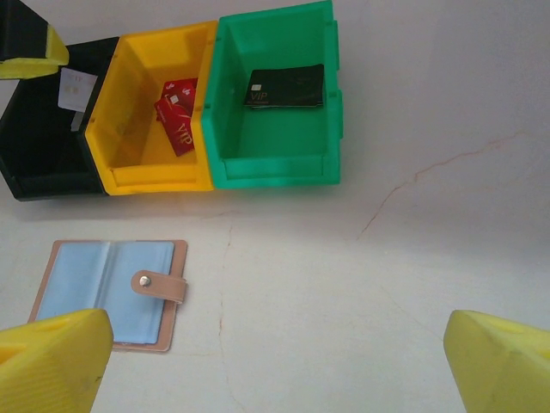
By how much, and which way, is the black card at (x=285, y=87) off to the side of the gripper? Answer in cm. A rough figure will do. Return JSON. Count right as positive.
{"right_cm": 1}
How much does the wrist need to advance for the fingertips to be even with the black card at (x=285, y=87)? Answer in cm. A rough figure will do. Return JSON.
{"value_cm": 33}
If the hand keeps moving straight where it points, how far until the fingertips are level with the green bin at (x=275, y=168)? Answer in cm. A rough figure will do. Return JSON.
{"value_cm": 22}
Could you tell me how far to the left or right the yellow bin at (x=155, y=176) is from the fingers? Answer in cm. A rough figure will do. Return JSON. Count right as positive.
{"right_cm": -12}
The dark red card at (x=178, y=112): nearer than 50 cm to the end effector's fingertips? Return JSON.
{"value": true}
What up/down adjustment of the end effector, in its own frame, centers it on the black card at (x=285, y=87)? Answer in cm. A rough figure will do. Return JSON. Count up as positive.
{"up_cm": 2}
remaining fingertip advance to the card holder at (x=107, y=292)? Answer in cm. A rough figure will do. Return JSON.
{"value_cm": 19}
